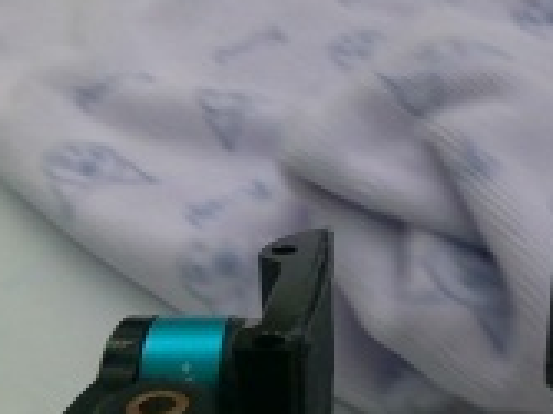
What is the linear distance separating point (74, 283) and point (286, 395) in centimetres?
13.8

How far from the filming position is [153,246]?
20.1 cm

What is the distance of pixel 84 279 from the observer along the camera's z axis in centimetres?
20.2

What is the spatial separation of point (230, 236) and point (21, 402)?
0.065 m

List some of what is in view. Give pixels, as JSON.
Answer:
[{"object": "cloth", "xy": [534, 107]}]

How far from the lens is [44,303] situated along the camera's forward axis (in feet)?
0.651

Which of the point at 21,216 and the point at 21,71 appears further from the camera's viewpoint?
the point at 21,71

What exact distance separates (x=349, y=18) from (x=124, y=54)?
0.266ft

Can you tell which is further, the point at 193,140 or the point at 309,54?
the point at 309,54

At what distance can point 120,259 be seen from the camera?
203 mm

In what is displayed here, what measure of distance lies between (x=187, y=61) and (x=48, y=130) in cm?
5.2

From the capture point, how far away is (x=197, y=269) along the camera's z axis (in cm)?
19.1

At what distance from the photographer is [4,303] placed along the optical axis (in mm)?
199

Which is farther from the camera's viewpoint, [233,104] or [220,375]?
[233,104]

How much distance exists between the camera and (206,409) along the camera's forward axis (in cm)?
7.2

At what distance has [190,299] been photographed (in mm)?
191

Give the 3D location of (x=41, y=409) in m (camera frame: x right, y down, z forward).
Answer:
(-0.056, 0.049, 0.178)

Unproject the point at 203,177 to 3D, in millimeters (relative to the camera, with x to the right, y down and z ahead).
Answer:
(-21, -9, 223)
